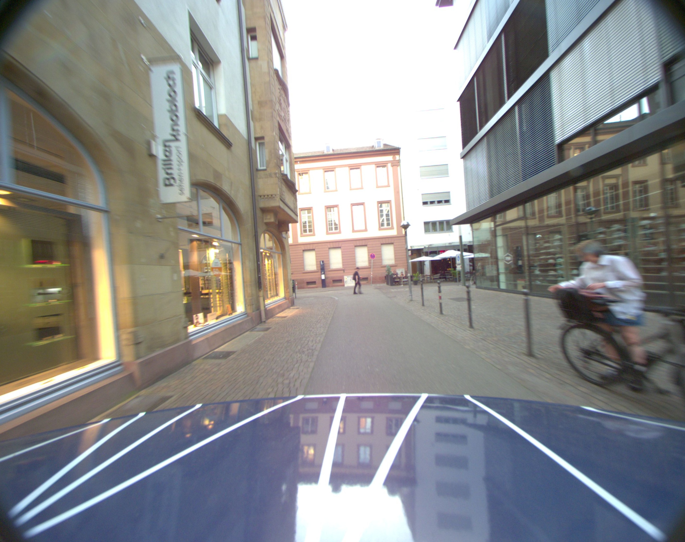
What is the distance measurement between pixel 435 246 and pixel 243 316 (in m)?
21.8

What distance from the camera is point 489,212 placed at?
1098cm

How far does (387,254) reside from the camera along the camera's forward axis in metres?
25.0

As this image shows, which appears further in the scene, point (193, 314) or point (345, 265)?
point (345, 265)

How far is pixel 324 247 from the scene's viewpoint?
2500 centimetres

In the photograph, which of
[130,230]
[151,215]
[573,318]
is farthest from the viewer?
[151,215]

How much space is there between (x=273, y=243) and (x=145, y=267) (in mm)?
6743

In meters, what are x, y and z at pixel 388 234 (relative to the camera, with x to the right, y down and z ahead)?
(4.59, -4.06, 24.77)

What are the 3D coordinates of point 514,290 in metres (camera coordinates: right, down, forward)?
(8.11, 0.79, 11.44)

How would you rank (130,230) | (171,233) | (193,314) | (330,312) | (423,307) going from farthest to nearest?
1. (330,312)
2. (423,307)
3. (193,314)
4. (171,233)
5. (130,230)

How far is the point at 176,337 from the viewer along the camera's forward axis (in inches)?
163

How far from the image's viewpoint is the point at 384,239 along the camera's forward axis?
974 inches

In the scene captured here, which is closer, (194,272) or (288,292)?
(194,272)

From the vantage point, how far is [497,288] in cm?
1397

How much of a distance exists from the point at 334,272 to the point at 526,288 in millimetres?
17349

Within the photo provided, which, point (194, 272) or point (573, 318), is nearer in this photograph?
point (573, 318)

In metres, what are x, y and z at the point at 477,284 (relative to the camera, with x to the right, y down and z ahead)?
(7.45, 0.60, 13.41)

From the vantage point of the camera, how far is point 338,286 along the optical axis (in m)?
25.0

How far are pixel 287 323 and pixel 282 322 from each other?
0.23m

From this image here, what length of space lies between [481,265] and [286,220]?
22081 mm

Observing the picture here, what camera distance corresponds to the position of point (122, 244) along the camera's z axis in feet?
10.7

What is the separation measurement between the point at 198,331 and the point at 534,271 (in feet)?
96.6

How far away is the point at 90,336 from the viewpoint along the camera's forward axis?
3266mm
